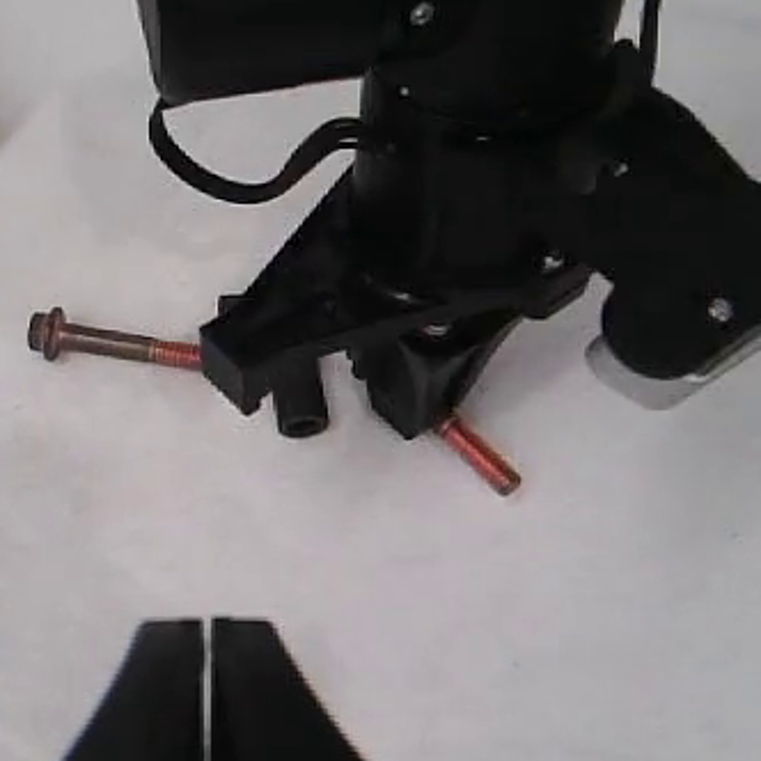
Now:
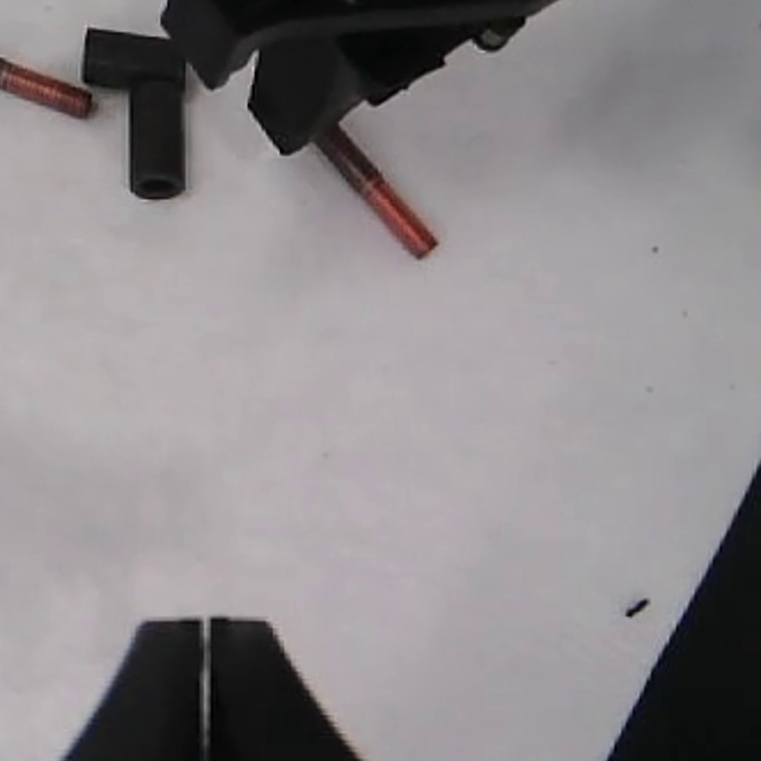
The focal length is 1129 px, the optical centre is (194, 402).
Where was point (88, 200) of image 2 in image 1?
[243, 449]
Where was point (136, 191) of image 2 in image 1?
[284, 432]
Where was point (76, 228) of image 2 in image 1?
[237, 476]
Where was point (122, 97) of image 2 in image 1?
hidden
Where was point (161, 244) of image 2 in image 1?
[318, 478]
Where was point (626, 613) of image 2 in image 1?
out of view
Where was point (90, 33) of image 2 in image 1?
[223, 299]
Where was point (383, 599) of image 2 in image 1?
out of view
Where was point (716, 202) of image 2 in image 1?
out of view
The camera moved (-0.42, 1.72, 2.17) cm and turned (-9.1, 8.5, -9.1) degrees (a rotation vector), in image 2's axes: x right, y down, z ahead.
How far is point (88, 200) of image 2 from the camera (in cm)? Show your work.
Same point in image 1: (243, 449)
Lens distortion: small
With the camera's turn undone = (243, 449) rotated by (9.1, -8.5, 9.1) degrees = (81, 263)
Parallax in y = 263 - 200 = 63 px
Pixels from centre = 263 - 402 = -139 px
Depth = (focal length * move down - pixels from centre * move ahead) / parallax = (1129 * 1.72 - (-139) * 2.17) / 63 = (1941.88 - (-301.63)) / 63 = 2243.51 / 63 = 35.6 cm
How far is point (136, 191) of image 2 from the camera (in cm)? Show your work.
Same point in image 1: (284, 432)
Lens distortion: small
With the camera's turn undone = (284, 432) rotated by (9.1, -8.5, 9.1) degrees = (125, 253)
Parallax in y = 253 - 191 = 62 px
Pixels from centre = 253 - 402 = -149 px
Depth = (focal length * move down - pixels from centre * move ahead) / parallax = (1129 * 1.72 - (-149) * 2.17) / 62 = (1941.88 - (-323.33)) / 62 = 2265.21 / 62 = 36.5 cm
